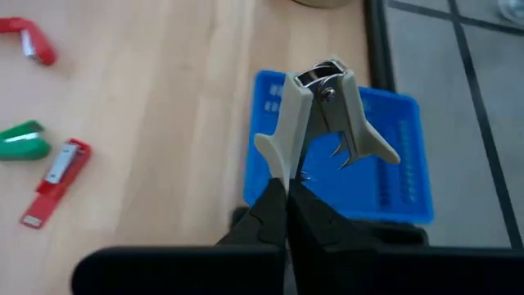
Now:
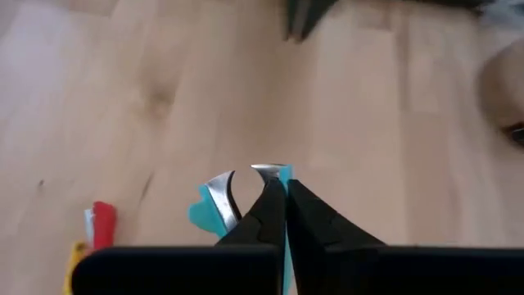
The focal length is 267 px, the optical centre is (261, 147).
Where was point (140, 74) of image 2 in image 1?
out of view
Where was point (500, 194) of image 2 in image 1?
[255, 26]
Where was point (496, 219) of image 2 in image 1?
[245, 41]
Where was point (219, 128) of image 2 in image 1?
out of view
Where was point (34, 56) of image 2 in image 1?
out of view
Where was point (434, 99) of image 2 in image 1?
out of view
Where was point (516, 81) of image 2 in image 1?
out of view
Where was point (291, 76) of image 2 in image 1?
out of view
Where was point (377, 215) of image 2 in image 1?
[132, 30]
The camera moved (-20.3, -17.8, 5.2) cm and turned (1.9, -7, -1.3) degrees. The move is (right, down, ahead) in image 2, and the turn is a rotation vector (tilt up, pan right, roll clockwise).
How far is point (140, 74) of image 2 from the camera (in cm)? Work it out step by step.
Same point in image 1: out of view, so can't triangulate
Depth by eye ≈ 27.1 cm
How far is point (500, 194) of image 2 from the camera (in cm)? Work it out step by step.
Same point in image 1: (255, 26)
Lens distortion: small
Corrected for the turn = (255, 26) rotated by (-1.9, 7, 1.3) degrees = (290, 36)
Shift in x = 290 - 500 = -210 px
Pixels from centre = 290 - 261 = 29 px
Depth = (focal length · move right - pixels from centre · move ahead) / shift = (267 · (-20.3) - 29 · 5.2) / (-210) = (-5420.1 - 150.8) / (-210) = -5570.9 / (-210) = 26.5 cm
